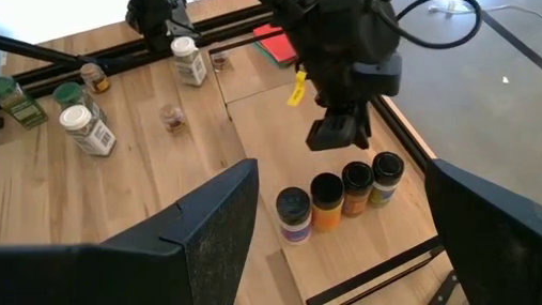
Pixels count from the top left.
[request] From the camera's perspective, is 'to the left of the white-lidded jar seen at (87, 128)' a wrong description of where the round green lid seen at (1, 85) is?
[reply] No
[request] To move the view from the round green lid over to the white-lidded jar seen at (87, 128), should the frame pan right or left?
[reply] Right
